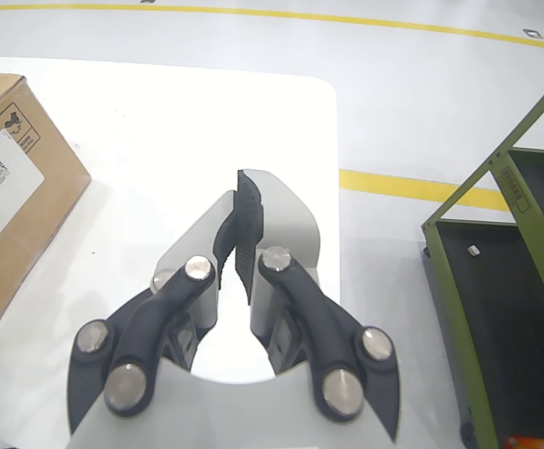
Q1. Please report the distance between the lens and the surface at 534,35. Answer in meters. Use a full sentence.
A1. In this image, the depth of the surface at 534,35 is roughly 2.040 m.

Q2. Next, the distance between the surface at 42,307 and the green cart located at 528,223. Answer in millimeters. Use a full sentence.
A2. The direct distance between the surface at 42,307 and the green cart located at 528,223 works out to 847 mm.

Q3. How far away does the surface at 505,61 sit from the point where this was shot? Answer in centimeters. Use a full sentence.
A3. The range from the camera to the surface at 505,61 is 180.0 cm.

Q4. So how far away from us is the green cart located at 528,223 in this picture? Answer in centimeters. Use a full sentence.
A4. In camera coordinates, the green cart located at 528,223 has a depth of 61.5 cm.

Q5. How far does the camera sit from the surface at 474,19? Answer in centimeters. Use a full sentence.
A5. From the lens, the surface at 474,19 is about 207.9 cm away.

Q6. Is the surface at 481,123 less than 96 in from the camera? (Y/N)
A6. Y

